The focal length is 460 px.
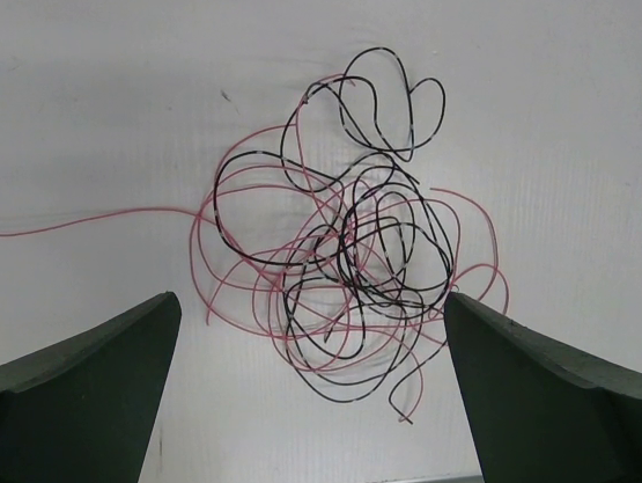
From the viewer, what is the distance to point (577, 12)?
12.12 inches

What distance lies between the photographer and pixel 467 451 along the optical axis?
13.78 inches

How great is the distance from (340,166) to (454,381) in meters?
0.18

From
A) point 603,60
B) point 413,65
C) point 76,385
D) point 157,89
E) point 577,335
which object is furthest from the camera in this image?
point 577,335

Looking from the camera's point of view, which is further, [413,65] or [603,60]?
[603,60]

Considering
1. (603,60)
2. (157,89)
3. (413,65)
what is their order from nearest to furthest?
(157,89) < (413,65) < (603,60)

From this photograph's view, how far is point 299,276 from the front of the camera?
29.8 centimetres

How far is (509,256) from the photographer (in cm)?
32.8

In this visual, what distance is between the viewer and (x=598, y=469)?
69 millimetres

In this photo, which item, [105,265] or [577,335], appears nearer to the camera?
[105,265]

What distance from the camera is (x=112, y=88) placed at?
0.843 ft

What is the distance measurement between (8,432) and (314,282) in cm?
23.8

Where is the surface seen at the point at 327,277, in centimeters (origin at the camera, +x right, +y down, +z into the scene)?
(0.3, 2.5, 30.2)

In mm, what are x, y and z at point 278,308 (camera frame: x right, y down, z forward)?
(-30, 45, 299)

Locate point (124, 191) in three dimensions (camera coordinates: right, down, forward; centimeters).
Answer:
(-11.9, -2.9, 26.7)

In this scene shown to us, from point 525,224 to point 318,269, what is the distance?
15.4cm

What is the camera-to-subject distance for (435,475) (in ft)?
1.14

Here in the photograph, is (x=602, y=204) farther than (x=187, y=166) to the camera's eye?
Yes

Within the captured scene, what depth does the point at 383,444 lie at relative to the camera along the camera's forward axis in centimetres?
33.3

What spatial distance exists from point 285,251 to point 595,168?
0.23m

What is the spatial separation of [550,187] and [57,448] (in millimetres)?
333

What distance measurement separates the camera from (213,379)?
29.7cm
